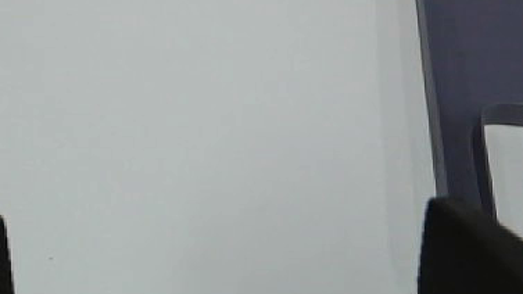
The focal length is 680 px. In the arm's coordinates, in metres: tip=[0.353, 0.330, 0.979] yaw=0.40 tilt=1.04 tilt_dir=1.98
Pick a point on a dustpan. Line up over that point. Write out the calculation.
Dustpan: at (489, 49)
Going straight down, the gripper lands: below the picture
Error right in the picture ≈ 0.207 m
Error up in the picture ≈ 0.279 m
Picture right, in the arm's axes = (cos(yaw), sin(yaw)) = (cos(0.40), sin(0.40)) = (0.921, 0.389)
Picture up, in the arm's axes = (-sin(yaw), cos(yaw)) = (-0.389, 0.921)
Move = error right · picture right + error up · picture up = 0.207 · (0.921, 0.389) + 0.279 · (-0.389, 0.921) = (0.082, 0.337) m
Goal = tip + move = (0.353, 0.330) + (0.082, 0.337) = (0.435, 0.667) m
Distance to move = √(0.082² + 0.337²) = 0.347 m
Already lined up (within 0.02 m)? 0.347 ≥ 0.02, so no
